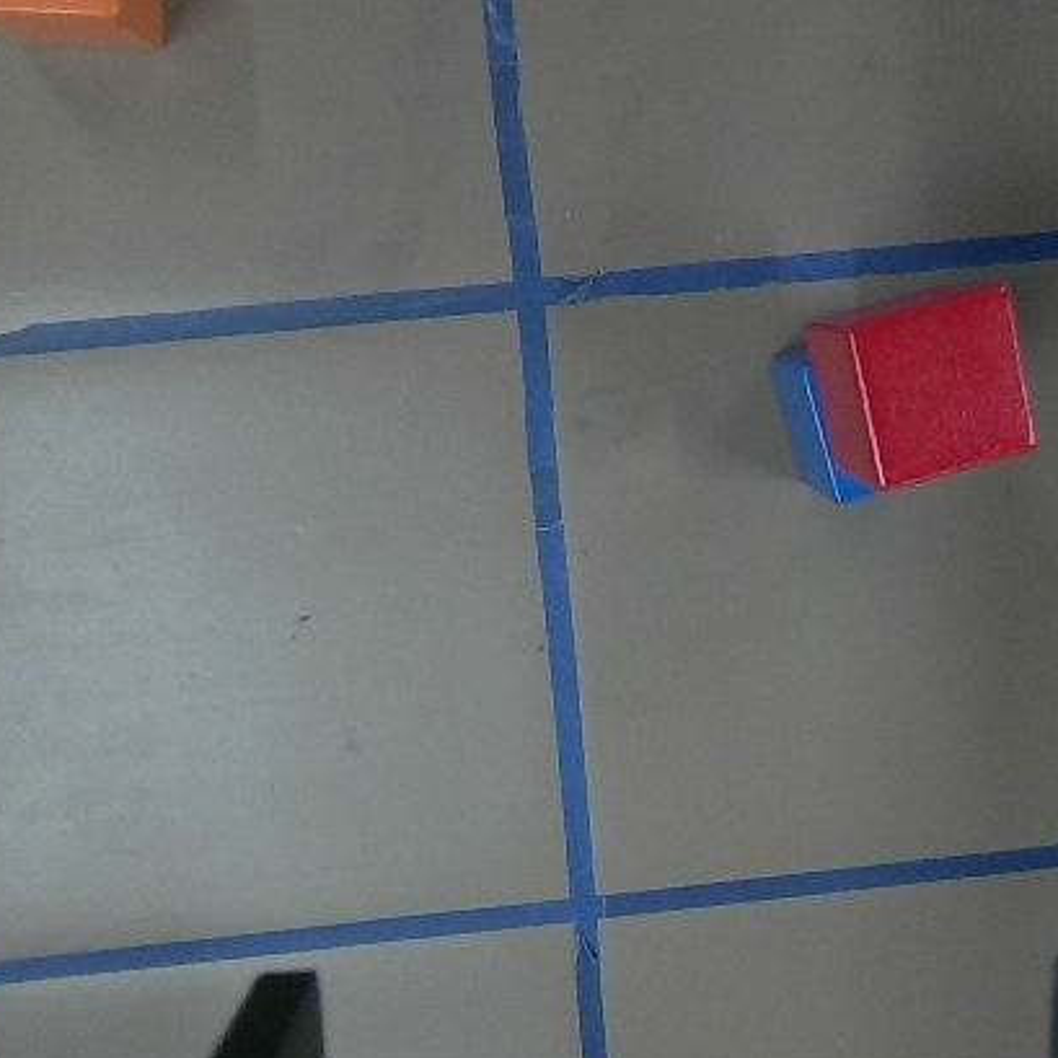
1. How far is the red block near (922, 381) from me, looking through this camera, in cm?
Approximately 35.1 cm.
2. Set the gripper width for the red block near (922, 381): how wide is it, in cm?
Approximately 5.8 cm.
